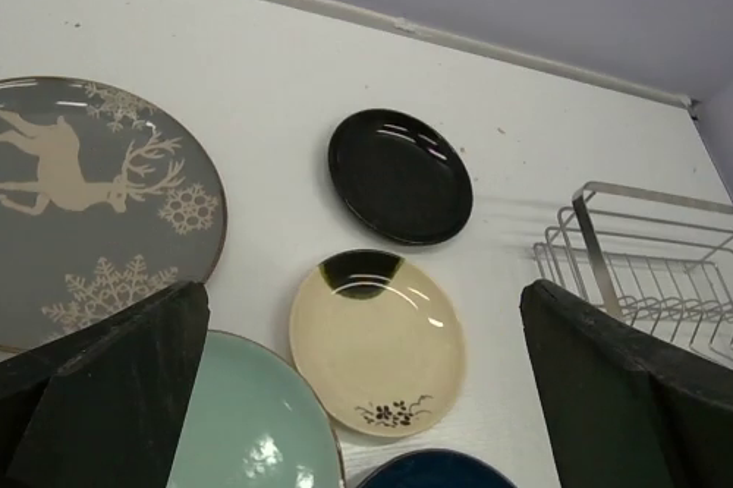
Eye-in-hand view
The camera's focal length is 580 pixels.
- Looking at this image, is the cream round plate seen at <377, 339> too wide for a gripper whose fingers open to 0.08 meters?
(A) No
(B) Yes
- (B) Yes
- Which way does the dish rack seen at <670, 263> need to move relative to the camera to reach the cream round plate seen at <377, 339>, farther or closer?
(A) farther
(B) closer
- (B) closer
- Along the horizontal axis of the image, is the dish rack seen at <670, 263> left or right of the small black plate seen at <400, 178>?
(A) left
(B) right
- (B) right
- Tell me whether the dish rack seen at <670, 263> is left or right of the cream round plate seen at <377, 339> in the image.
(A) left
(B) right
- (B) right
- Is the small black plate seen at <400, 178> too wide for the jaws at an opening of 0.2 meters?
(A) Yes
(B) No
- (B) No
